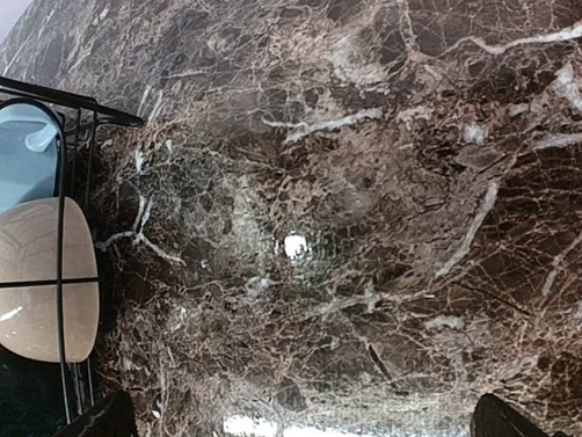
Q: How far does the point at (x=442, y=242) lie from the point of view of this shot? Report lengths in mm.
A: Around 142 millimetres.
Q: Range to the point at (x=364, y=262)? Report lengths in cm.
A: It's 16 centimetres away.
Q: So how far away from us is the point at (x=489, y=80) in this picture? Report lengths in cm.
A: The point at (x=489, y=80) sits about 13 centimetres away.
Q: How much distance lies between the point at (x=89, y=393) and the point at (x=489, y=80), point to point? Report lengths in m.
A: Best guess: 0.34 metres.
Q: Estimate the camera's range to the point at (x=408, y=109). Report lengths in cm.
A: The camera is 15 centimetres from the point at (x=408, y=109).
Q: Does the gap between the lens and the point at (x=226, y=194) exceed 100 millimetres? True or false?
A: True
